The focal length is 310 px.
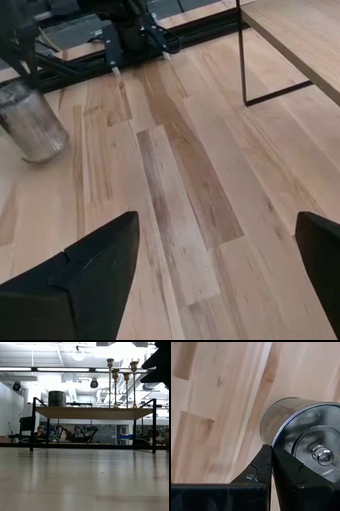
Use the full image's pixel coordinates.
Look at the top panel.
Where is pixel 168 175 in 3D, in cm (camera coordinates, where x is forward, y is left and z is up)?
(41.7, 0.1, -0.7)

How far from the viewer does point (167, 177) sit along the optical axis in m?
0.413

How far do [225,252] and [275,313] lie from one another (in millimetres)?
76

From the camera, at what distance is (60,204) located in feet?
1.413

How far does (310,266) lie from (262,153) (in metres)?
0.322

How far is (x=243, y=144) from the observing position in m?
0.419

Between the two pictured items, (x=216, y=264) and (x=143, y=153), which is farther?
(x=143, y=153)

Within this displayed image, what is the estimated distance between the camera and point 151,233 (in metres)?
0.361

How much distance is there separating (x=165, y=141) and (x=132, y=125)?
0.253ft

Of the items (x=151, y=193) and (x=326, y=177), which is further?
(x=151, y=193)

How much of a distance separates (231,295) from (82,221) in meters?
0.210

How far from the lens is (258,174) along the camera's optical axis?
379 mm

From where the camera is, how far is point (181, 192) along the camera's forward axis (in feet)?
1.283

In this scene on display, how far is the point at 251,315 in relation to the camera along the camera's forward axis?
274mm

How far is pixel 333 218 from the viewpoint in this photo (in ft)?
1.032

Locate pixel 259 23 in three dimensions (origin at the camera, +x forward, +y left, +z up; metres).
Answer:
(0.332, -0.099, 0.163)

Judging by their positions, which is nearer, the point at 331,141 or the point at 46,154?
the point at 331,141

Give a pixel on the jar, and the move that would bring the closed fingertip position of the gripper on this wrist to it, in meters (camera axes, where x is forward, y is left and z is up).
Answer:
(26,123), offset (0.355, 0.227, 0.087)
